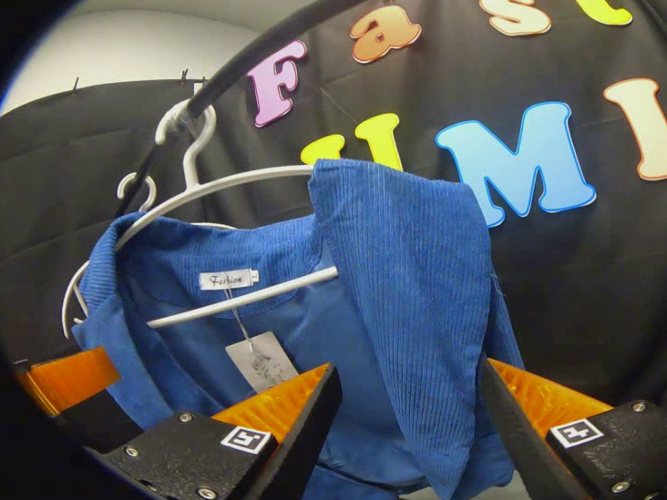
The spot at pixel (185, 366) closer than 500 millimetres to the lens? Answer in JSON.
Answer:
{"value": true}
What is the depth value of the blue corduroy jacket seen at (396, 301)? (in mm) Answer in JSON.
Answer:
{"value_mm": 183}
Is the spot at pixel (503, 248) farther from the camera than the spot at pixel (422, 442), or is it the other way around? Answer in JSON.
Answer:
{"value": "spot at pixel (503, 248)"}
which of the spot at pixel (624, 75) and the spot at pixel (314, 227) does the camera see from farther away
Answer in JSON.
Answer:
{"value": "spot at pixel (624, 75)"}
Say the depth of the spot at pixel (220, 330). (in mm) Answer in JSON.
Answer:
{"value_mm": 232}
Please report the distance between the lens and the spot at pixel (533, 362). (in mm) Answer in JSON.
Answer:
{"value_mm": 586}
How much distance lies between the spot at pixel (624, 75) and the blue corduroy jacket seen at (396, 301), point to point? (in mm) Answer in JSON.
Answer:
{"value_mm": 802}
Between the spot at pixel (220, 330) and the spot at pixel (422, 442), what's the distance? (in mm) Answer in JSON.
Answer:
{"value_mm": 202}
